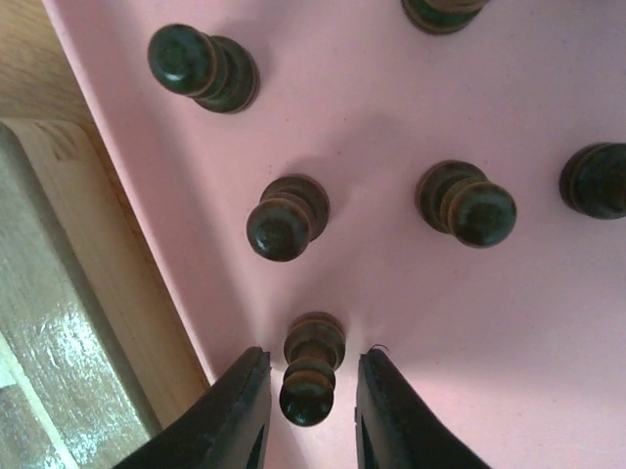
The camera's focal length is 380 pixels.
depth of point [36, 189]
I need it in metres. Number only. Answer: 0.075
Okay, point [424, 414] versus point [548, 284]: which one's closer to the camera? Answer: point [424, 414]
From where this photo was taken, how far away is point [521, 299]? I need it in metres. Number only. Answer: 0.092
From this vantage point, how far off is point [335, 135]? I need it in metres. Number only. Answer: 0.086
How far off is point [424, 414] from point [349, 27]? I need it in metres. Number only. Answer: 0.076
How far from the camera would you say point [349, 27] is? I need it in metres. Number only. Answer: 0.080
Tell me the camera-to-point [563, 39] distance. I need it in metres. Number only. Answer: 0.077
